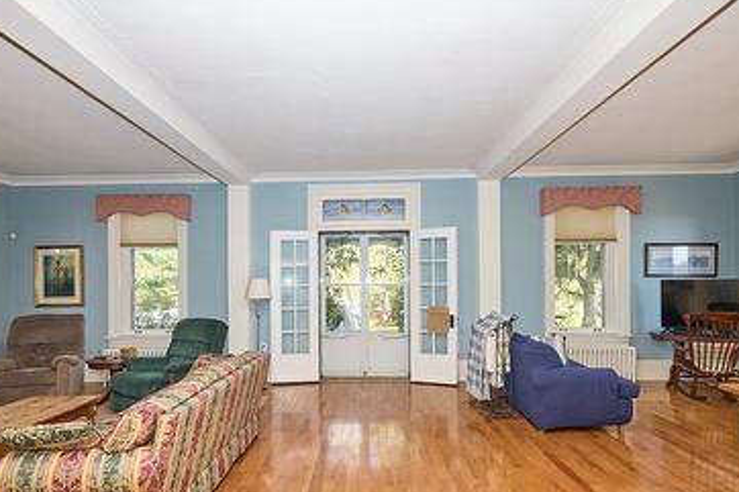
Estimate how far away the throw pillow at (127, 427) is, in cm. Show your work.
Edges: (145, 402), (115, 452)
Physical size ≈ 26.9 cm
Apparent size = √((145 − 115)² + (452 − 402)²) = 58 px
Focal length ≈ 520 px
Depth = focal length × physical size / apparent size = 520 × 26.9 / 58 = 241.2 cm
